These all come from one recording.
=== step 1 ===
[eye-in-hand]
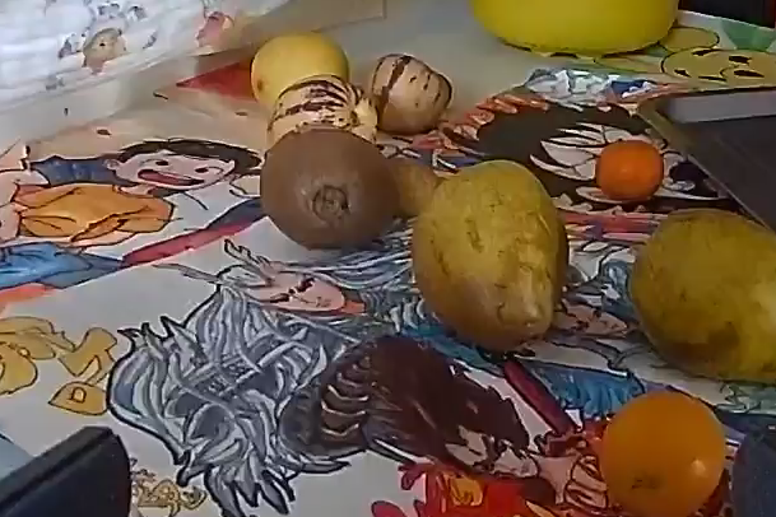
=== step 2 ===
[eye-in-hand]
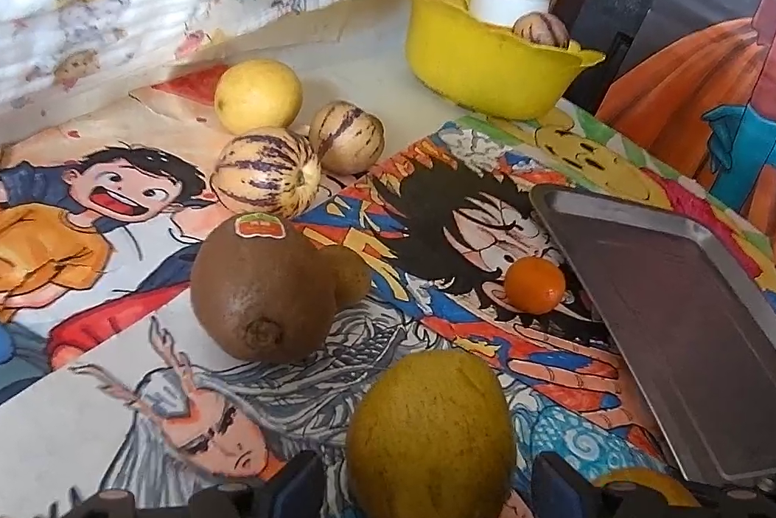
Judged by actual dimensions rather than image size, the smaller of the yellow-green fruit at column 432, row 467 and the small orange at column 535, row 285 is the small orange.
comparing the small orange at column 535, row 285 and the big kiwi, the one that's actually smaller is the small orange.
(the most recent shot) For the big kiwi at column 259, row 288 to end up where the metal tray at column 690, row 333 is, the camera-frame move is 9.3 inches to the right, 0.7 inches down and 6.6 inches forward.
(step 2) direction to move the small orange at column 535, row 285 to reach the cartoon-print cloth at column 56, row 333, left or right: left
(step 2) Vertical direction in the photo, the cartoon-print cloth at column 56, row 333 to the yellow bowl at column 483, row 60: up.
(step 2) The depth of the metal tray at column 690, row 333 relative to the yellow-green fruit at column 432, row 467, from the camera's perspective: farther.
